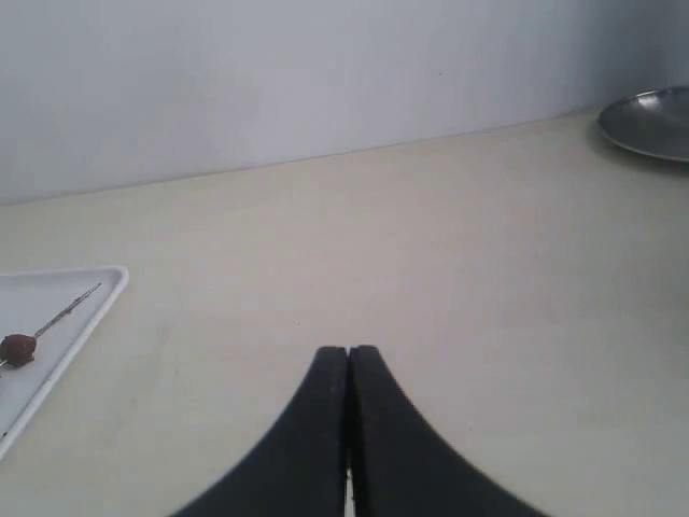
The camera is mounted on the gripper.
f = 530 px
(1) Of the two, the surface at column 39, row 476 and the surface at column 438, row 38, which one is farther back?
Solution: surface at column 438, row 38
(2) The surface at column 426, row 144 is how far from the camera? Measure in centimetres. Number only.
Solution: 65.9
(3) What is the depth value of the surface at column 84, row 73? Measure in centimetres. Number only.
Solution: 63.2
(4) I need the actual distance from the surface at column 426, row 144 to the surface at column 188, row 153, not the on-screen one. Measure in centimetres. Number only.
Solution: 30.4
(5) In this picture, how far from the camera is the surface at column 588, row 99? Measure in centimetres. Number only.
Solution: 64.4
(6) Guess how far the surface at column 188, row 153 is from the lens. Measure in centimetres. Number only.
Solution: 68.6
